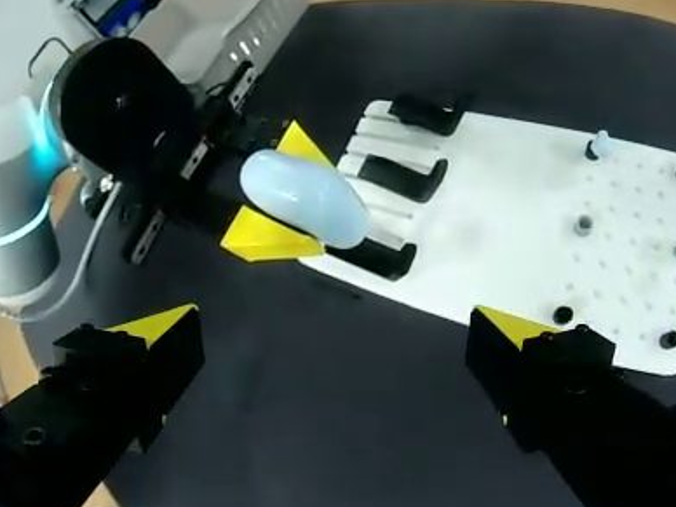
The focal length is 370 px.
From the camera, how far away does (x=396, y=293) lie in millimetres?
248

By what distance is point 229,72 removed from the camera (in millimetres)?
367

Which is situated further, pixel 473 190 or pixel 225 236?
pixel 473 190

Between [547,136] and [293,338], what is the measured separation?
0.798 feet

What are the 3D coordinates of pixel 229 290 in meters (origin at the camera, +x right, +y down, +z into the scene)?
(-0.093, 0.034, 0.309)

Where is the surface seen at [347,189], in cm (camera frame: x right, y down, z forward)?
(0.4, -2.5, 14.0)

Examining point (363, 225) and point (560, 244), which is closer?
point (363, 225)

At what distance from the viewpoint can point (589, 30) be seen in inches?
9.69

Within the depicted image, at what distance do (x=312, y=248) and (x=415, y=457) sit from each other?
0.510 feet

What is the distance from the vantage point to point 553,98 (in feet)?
0.805

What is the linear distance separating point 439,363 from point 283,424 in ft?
0.397

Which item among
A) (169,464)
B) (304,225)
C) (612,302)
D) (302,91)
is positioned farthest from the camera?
(302,91)

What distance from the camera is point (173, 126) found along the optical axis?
0.186m

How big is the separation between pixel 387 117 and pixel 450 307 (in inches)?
6.71

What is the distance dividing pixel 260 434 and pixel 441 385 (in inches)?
5.45

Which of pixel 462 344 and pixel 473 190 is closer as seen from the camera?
pixel 462 344

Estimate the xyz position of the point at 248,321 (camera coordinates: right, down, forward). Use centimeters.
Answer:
(-7.2, 5.7, 29.2)

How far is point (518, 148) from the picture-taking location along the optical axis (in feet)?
0.795

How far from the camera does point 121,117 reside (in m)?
0.158

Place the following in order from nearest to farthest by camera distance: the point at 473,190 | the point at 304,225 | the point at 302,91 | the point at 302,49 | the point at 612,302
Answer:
1. the point at 304,225
2. the point at 612,302
3. the point at 473,190
4. the point at 302,91
5. the point at 302,49

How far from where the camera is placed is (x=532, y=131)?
24.1 centimetres

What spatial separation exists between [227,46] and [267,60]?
76 millimetres

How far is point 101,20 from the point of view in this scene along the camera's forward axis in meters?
2.438
